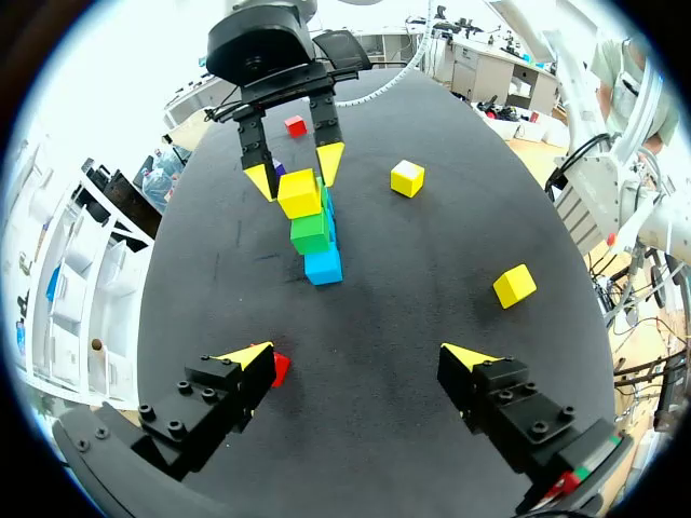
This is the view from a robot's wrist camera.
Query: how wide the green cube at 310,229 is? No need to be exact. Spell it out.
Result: thirty-three millimetres
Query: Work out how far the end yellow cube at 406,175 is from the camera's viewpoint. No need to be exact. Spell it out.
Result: two hundred forty-four millimetres
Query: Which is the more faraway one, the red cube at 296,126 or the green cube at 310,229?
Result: the red cube
